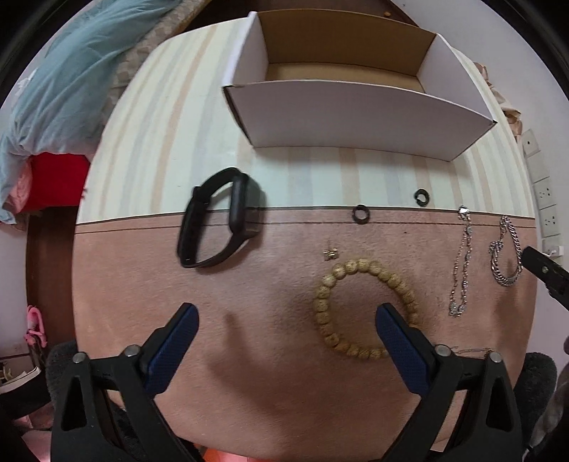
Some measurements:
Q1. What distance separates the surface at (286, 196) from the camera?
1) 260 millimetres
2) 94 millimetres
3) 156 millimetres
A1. 3)

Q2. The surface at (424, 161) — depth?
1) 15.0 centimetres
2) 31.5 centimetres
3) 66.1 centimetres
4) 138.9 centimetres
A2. 1)

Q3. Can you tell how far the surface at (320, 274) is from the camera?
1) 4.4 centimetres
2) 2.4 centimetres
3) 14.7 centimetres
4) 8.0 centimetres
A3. 3)

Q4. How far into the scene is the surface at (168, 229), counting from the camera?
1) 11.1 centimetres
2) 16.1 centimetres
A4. 2)

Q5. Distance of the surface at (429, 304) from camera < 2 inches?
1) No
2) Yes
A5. 1)

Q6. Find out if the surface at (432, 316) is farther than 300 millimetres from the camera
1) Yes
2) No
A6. 2)

